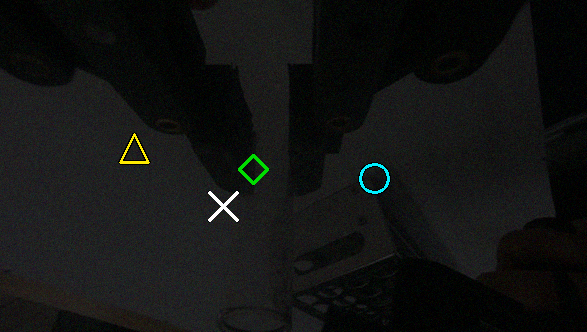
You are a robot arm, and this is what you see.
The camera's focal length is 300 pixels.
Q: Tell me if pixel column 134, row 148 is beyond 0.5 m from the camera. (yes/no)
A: No.
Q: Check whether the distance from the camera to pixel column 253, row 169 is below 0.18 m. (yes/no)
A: Yes.
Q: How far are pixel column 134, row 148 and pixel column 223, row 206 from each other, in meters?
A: 0.088 m.
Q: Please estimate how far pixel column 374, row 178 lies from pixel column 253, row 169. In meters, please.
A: 0.191 m.
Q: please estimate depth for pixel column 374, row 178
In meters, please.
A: 0.257 m.
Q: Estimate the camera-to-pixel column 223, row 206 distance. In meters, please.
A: 0.269 m.
